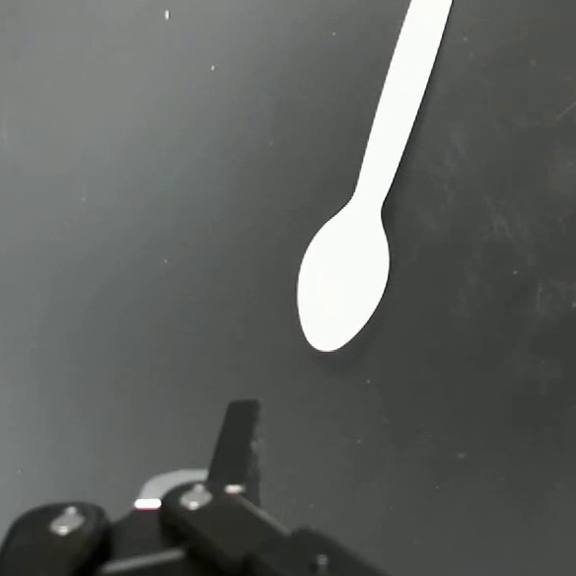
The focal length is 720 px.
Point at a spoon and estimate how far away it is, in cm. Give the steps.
Location: (342, 279)
Opposite edges: (325, 351), (399, 35)
Size in the image = sqrt((399 - 325)**2 + (351 - 35)**2) = 325 px
True size ~ 11.5 cm
Depth = focal length * true size / size in the image = 720 * 11.5 / 325 = 25.5 cm
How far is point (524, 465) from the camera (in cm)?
31.5
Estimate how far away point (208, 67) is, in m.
0.25
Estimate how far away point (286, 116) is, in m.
0.25
